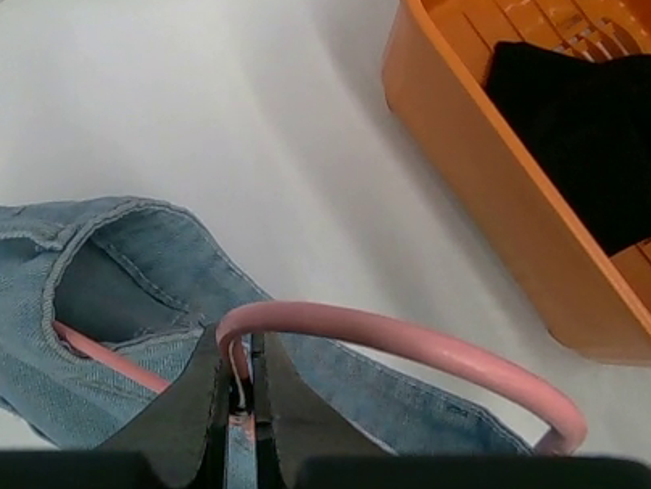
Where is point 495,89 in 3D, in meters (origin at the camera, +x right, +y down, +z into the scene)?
(0.145, -0.133, 0.564)

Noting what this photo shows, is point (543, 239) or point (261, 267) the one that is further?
point (261, 267)

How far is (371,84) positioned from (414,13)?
0.169 m

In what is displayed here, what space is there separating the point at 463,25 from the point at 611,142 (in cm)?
17.1

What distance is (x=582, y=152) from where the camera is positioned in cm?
51.9

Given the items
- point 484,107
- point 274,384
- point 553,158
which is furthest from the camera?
point 553,158

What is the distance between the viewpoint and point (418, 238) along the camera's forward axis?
0.565 m

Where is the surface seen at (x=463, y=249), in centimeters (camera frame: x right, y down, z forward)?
(11.9, 0.5, 56.8)

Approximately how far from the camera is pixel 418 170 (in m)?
0.579

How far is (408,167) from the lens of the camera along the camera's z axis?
578mm

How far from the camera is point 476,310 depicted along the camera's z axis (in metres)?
0.558

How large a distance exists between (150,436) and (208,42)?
0.546m

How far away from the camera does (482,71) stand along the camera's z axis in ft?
1.911

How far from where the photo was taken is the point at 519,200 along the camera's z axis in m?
0.448

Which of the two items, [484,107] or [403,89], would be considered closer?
[484,107]

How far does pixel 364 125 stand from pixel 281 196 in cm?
10.2

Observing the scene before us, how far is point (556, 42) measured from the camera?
1.965 feet

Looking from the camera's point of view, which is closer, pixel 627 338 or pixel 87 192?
pixel 627 338

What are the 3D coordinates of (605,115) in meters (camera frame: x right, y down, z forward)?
(0.220, -0.102, 0.524)

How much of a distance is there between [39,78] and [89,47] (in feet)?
0.175

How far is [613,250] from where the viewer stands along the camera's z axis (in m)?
0.532

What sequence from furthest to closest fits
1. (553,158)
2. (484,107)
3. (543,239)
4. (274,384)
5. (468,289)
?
(468,289) → (553,158) → (543,239) → (484,107) → (274,384)

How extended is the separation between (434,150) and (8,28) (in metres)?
0.400
